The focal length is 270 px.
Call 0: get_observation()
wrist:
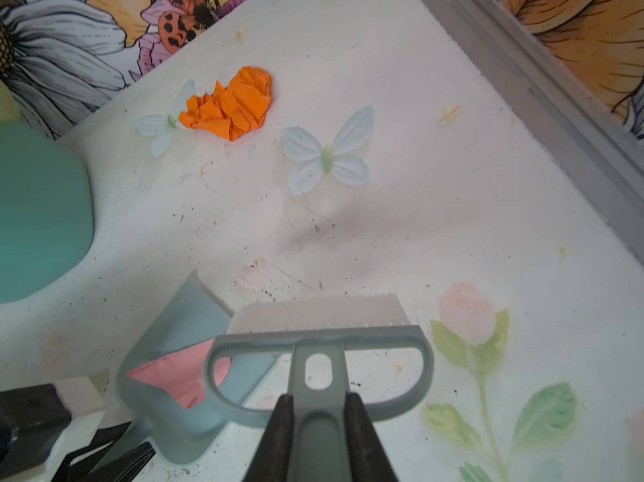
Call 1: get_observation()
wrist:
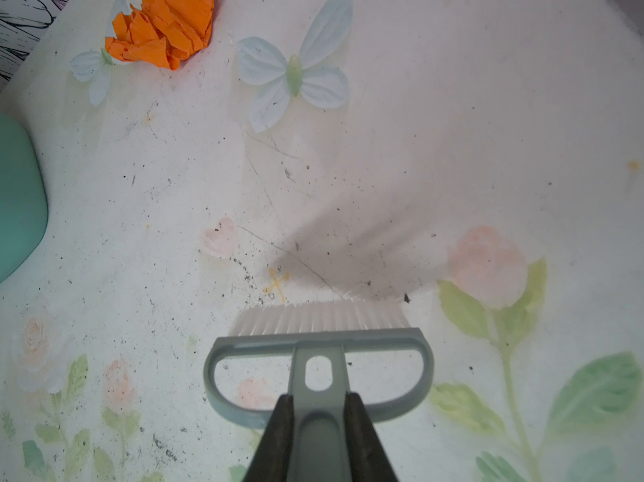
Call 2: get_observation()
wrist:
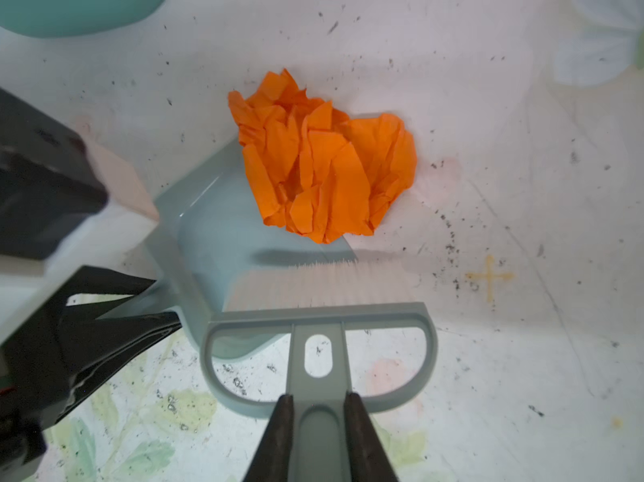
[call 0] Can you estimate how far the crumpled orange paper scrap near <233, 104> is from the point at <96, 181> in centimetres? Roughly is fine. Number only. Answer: 24
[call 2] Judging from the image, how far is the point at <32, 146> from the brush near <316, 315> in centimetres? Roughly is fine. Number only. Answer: 11
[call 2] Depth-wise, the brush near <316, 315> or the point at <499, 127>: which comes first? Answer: brush near <316, 315>
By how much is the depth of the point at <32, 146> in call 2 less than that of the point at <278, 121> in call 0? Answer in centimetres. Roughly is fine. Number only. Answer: 26
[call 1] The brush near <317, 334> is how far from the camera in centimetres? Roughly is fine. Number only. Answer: 12
